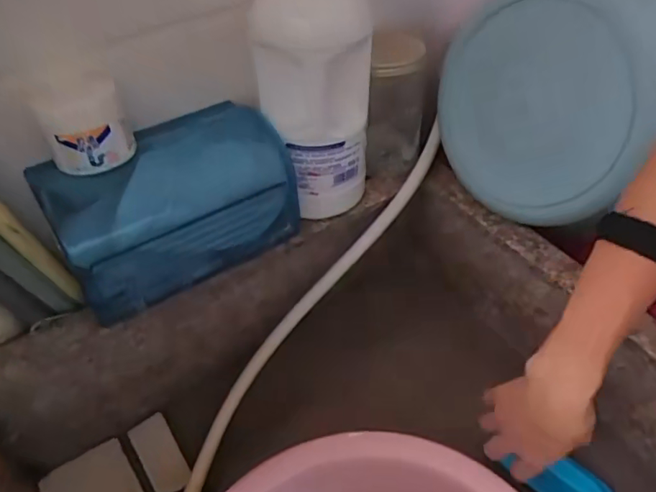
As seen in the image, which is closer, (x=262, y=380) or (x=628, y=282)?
(x=628, y=282)

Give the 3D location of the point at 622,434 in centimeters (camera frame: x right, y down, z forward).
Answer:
(31.4, 20.1, 56.7)

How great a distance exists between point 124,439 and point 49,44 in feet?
1.396

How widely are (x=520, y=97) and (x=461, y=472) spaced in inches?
14.91

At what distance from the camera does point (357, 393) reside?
0.697 meters

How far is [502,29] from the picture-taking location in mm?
524

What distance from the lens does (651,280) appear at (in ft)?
1.238

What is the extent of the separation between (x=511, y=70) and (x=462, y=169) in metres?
0.123

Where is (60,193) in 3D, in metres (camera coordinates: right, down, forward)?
(-0.228, -0.045, 0.453)

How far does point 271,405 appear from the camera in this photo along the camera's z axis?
0.685 m

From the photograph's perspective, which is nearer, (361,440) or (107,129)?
(107,129)

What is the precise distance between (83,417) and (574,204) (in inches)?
21.57

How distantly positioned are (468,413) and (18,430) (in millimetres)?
517

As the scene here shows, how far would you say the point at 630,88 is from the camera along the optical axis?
21.12 inches

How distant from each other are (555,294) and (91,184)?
0.466m

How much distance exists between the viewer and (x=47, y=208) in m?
0.446

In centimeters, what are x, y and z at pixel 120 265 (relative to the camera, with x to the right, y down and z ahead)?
(-18.3, 1.7, 46.8)

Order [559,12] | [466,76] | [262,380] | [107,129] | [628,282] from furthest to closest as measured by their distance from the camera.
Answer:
[262,380]
[466,76]
[559,12]
[107,129]
[628,282]

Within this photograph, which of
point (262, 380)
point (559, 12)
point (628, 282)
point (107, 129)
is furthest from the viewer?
point (262, 380)

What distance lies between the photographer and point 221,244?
0.514 metres

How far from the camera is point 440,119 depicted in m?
0.615

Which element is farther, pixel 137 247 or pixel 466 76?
pixel 466 76

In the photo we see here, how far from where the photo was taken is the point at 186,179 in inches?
19.30
